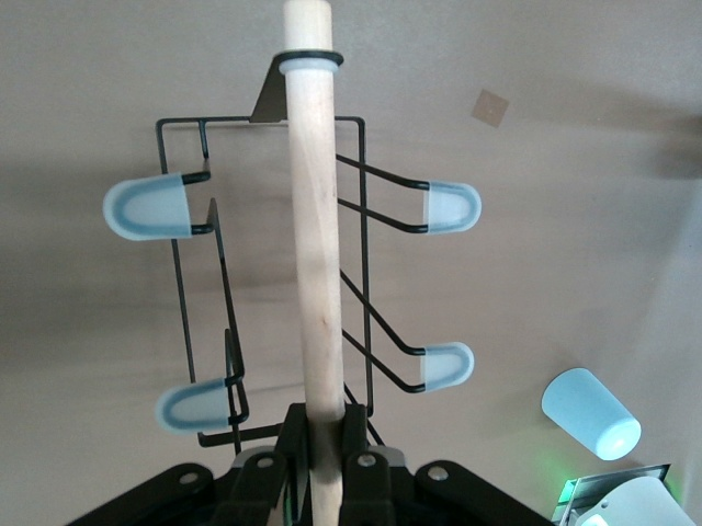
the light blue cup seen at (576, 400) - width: 6.3 cm
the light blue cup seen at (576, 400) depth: 47.5 cm
